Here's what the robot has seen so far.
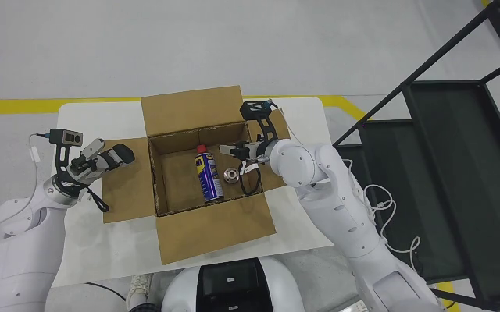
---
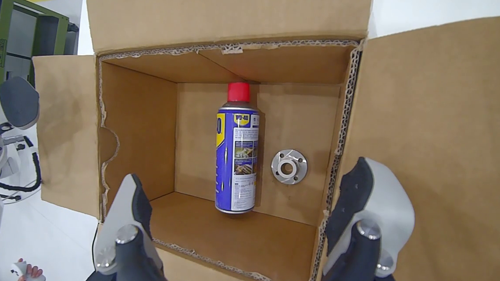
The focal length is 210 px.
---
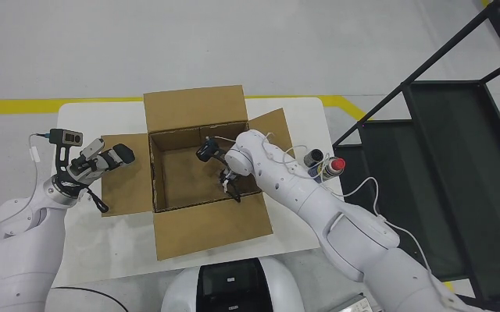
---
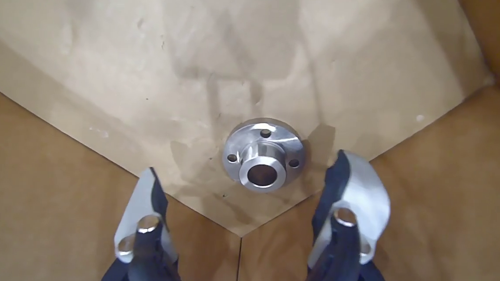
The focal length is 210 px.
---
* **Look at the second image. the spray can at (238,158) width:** 0.06 meters
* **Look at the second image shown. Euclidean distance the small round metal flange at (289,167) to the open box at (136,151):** 0.25 meters
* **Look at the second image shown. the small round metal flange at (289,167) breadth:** 0.06 meters
